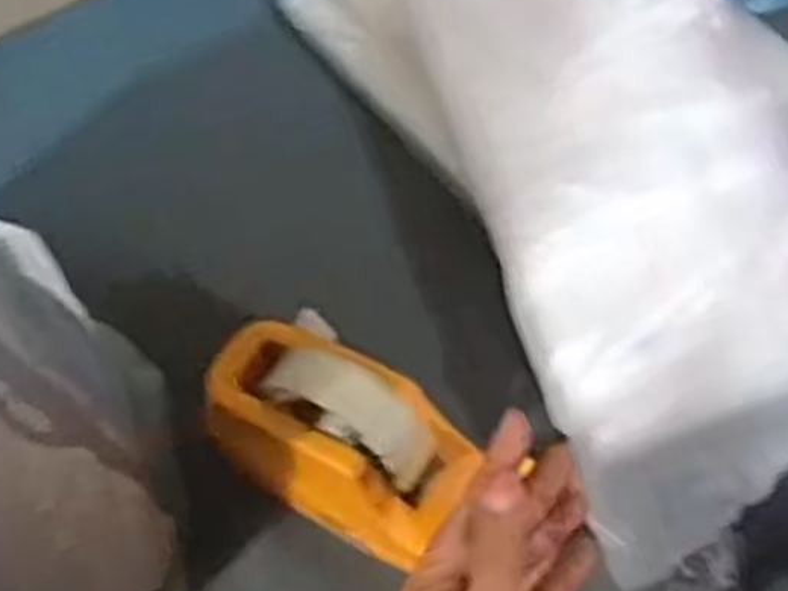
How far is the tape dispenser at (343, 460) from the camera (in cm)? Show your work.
Edges: (213, 357), (457, 510)
True size ~ 14.9 cm
Apparent size = sqrt((457 - 213)**2 + (510 - 357)**2) = 288 px
Focal length ~ 1090 px
Depth = focal length * true size / apparent size = 1090 * 14.9 / 288 = 56.4 cm
